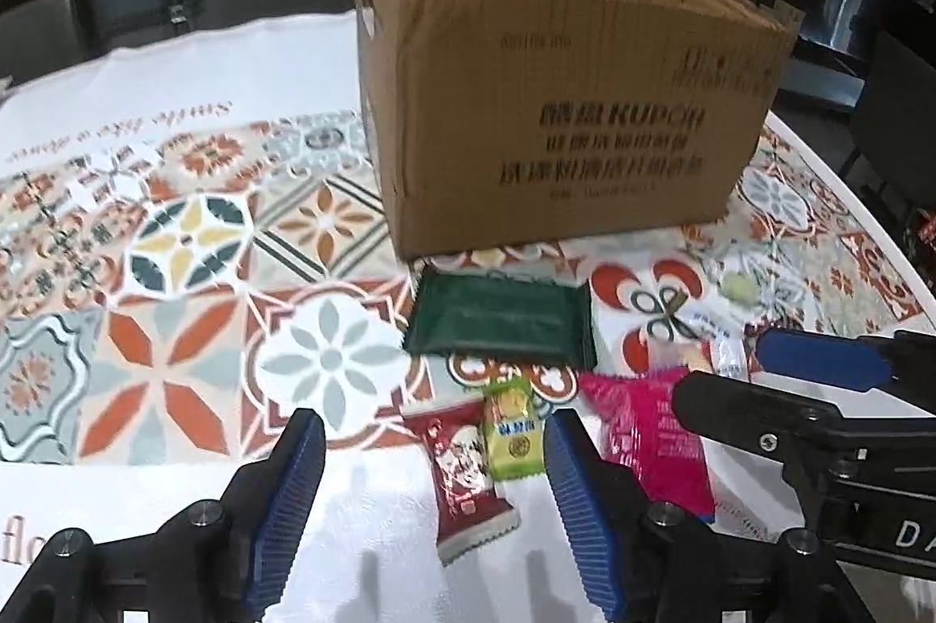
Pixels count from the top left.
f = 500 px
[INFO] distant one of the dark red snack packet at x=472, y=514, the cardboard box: The cardboard box.
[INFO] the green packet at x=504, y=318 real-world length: 0.089 m.
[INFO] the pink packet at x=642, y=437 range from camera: 0.177 m.
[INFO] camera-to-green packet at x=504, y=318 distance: 0.238 m.
